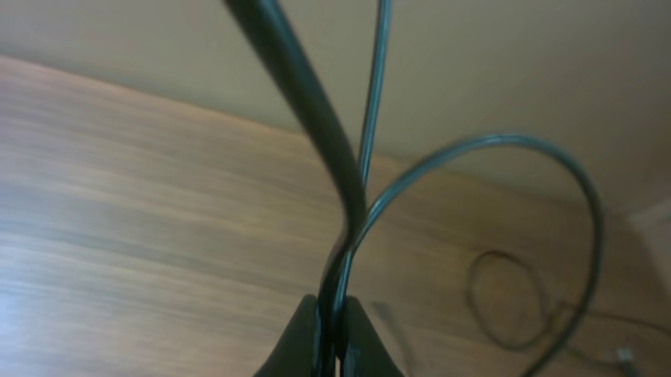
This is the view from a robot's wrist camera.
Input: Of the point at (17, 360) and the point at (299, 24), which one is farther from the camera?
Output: the point at (299, 24)
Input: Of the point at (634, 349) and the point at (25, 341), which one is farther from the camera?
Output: the point at (634, 349)
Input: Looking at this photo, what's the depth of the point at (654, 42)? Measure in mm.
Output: 357 millimetres
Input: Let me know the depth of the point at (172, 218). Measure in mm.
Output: 365 millimetres
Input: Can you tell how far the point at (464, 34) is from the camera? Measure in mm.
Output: 370 millimetres
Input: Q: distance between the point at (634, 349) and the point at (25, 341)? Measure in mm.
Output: 650 millimetres
